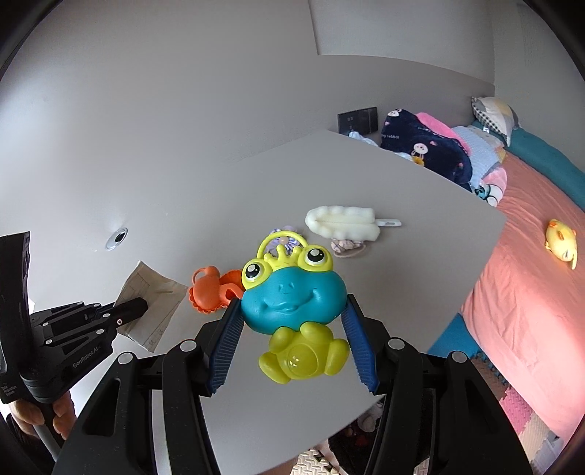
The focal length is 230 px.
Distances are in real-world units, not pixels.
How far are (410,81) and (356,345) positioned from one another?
95.0 cm

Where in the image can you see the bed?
[529, 263]

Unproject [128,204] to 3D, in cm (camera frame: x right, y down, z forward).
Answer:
(-35.3, -8.9, 38.5)

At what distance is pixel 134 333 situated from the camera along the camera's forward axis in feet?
0.513

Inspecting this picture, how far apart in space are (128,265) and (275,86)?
47.6 centimetres

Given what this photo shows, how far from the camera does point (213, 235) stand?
320 millimetres

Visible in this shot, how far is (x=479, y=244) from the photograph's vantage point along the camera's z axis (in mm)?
230

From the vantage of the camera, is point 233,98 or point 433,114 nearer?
point 233,98

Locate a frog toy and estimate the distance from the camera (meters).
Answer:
(292,292), 0.101 meters

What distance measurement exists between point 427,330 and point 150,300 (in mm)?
269

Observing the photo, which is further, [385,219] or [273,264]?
[385,219]

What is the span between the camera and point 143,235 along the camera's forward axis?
0.361 metres

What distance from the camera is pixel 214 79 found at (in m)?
0.340

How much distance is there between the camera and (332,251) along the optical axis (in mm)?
264

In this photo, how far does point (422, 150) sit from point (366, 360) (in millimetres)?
612

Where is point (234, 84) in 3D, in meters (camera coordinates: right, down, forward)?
(-0.120, -0.335, 0.370)

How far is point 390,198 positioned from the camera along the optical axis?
0.317 metres

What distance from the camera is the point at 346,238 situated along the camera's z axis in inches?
9.63

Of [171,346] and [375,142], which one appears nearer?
[171,346]

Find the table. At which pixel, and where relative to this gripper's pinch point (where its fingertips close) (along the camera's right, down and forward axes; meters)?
(420, 256), offset (0.152, -0.024, 0.109)
